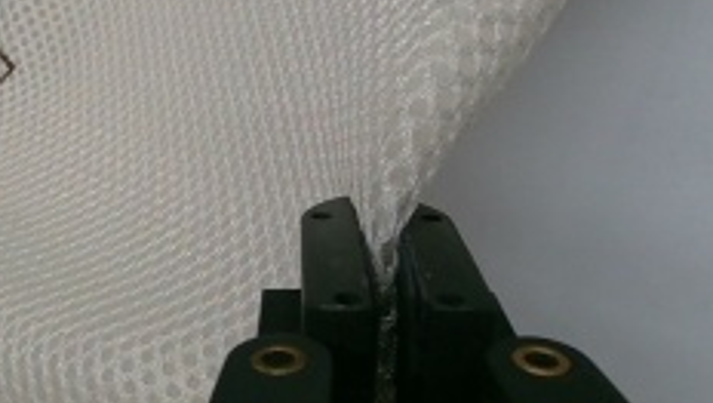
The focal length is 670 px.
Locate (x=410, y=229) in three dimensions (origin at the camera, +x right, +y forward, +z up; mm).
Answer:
(8, 96, -4)

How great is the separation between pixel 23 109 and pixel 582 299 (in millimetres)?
162

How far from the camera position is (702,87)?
0.173 metres

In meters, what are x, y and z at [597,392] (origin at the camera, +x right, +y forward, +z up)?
(0.023, 0.065, -0.018)

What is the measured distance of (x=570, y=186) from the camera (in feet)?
0.537

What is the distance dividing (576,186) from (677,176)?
0.022m

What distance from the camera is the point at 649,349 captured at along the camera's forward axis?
0.459 ft

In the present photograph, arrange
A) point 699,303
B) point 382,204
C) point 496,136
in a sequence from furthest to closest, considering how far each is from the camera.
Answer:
point 496,136 → point 699,303 → point 382,204

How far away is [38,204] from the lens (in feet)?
0.571

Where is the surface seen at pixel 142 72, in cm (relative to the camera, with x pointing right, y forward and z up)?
(-6.0, 18.6, 3.6)

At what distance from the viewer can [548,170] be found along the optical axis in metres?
0.167

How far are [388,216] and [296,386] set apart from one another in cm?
3.7

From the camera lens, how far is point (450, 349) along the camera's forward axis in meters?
0.077

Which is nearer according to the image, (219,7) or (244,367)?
(244,367)

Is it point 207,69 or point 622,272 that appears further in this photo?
point 207,69

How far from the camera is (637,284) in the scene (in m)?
0.148

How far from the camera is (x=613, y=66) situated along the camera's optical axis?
0.181 meters

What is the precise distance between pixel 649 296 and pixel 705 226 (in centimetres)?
2.2

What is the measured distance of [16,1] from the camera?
203 millimetres

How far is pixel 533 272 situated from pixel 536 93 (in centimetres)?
5.2

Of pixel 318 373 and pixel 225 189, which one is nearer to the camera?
pixel 318 373

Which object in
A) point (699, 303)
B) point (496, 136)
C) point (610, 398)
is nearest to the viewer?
point (610, 398)

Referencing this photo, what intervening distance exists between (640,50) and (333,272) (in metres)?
0.133
